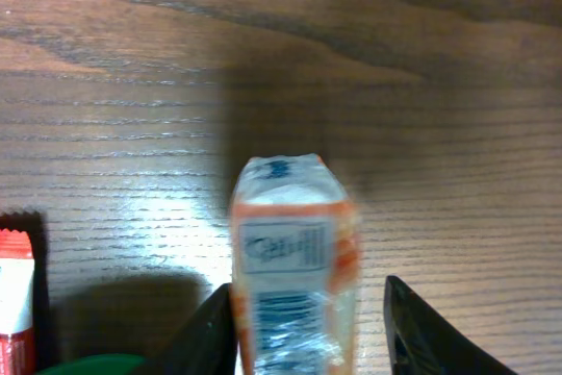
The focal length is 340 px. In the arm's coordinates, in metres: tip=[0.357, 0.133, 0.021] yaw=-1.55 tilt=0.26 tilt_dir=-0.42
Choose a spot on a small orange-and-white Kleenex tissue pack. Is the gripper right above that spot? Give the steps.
Small orange-and-white Kleenex tissue pack: pixel (296, 239)
Going straight down, the gripper lands at: (302, 309)
Gap right in the image ≈ -0.003 m
Gap up in the image ≈ 0.028 m
Image right, in the arm's axes = (cos(yaw), sin(yaw)) = (cos(-1.55), sin(-1.55)) = (0.021, -1.000)
Image up, in the arm's axes = (-sin(yaw), cos(yaw)) = (1.000, 0.021)
Move = gap right * image right + gap up * image up = -0.003 * (0.021, -1.000) + 0.028 * (1.000, 0.021) = (0.028, 0.004) m
Target = tip + move = (0.357, 0.133) + (0.028, 0.004) = (0.385, 0.137) m
Distance to move = sqrt(0.028^2 + 0.004^2) = 0.028 m
Lined up (within 0.02 m)? 0.028 >= 0.02, so no
